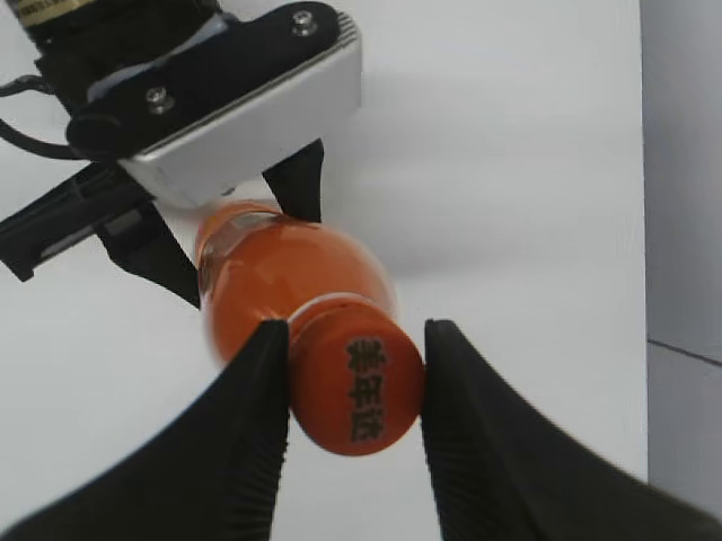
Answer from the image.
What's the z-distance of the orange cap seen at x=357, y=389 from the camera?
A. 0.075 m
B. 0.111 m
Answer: B
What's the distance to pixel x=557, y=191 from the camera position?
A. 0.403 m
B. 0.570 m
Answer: A
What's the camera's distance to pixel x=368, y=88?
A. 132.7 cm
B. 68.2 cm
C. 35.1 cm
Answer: C
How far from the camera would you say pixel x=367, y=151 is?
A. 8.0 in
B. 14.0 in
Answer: B
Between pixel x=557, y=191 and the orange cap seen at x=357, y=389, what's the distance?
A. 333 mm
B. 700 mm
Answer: A
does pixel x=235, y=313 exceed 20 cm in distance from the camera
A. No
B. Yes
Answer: A
